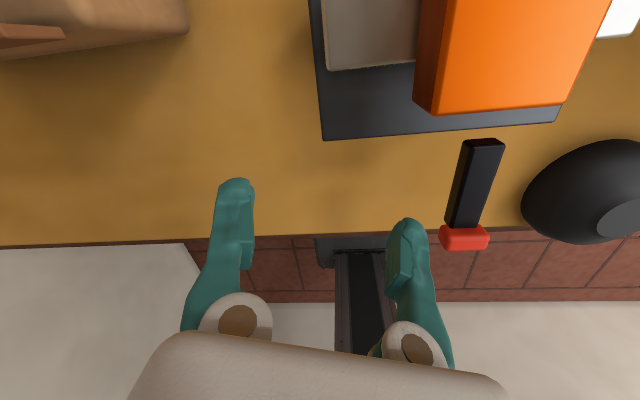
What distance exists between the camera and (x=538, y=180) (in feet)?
0.613

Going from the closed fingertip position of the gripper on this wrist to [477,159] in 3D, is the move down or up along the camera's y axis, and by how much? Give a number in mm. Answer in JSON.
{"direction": "up", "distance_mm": 27}

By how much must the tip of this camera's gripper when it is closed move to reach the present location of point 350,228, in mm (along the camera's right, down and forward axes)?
(29, 21, 111)

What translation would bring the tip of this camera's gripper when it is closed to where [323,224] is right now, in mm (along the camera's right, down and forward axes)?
(1, 17, 110)

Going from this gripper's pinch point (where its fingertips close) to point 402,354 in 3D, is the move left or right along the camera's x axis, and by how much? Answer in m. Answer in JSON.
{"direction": "right", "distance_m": 0.020}

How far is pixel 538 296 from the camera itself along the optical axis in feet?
5.031

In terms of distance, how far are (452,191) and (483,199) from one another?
15 mm

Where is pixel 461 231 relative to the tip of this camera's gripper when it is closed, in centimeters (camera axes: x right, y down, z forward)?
(8.0, 1.1, 1.1)

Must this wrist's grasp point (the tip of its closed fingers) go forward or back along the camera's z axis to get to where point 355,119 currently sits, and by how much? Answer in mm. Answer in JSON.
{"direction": "forward", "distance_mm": 49}

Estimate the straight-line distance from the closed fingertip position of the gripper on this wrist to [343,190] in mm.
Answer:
90

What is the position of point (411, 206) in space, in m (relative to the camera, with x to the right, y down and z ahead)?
(0.085, 0.006, 0.214)

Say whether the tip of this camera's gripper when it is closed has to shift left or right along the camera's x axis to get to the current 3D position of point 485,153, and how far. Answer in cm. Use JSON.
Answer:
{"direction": "right", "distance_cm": 7.6}

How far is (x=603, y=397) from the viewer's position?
45.04 inches

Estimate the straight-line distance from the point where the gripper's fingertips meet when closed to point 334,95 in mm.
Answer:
92

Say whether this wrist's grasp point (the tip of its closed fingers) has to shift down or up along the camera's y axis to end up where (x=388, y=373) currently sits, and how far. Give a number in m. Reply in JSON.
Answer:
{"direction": "down", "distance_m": 0.026}

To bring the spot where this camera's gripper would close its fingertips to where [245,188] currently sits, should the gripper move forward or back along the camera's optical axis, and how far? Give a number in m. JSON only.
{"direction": "back", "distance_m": 0.020}

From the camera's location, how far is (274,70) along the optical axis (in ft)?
0.519

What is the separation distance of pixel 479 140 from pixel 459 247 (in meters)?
0.060

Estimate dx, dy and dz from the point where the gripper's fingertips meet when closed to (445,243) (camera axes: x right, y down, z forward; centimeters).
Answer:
(7.1, 1.8, 1.2)

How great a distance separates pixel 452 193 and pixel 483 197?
0.015 metres
